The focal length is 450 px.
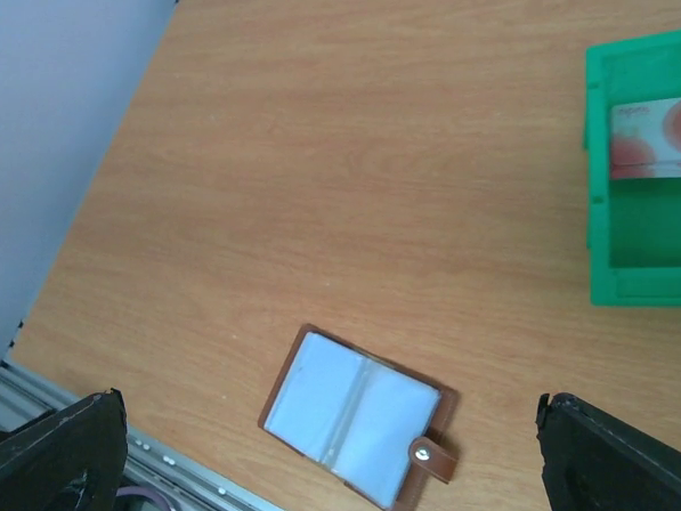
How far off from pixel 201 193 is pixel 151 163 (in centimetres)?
12.5

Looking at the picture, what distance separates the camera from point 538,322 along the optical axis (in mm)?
349

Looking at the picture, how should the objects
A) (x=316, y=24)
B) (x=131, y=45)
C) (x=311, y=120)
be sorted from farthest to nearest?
(x=131, y=45) > (x=316, y=24) > (x=311, y=120)

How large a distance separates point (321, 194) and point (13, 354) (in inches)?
19.51

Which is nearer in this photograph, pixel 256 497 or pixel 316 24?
pixel 256 497

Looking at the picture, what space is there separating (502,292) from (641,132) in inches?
6.31

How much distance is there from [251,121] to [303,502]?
435 mm

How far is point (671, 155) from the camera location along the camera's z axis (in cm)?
33.5

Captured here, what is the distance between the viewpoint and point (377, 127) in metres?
0.48

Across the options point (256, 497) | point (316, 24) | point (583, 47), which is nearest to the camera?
point (256, 497)

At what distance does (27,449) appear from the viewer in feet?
0.22

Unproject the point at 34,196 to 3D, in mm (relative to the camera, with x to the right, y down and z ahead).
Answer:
(-468, -90, 668)

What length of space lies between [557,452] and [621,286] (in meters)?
0.26

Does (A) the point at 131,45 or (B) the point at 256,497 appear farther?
(A) the point at 131,45

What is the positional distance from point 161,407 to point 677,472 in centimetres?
48.7

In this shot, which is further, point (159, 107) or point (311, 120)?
point (159, 107)

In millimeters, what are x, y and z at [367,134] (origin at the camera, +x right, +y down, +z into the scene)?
(29, -131, 485)

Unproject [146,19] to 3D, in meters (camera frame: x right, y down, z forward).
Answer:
(-0.344, -0.418, 0.782)

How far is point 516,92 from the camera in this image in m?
0.43

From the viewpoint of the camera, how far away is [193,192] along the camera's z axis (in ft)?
1.86

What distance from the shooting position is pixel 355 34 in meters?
0.55

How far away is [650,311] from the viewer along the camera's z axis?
1.055 ft

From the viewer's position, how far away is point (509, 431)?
13.02 inches
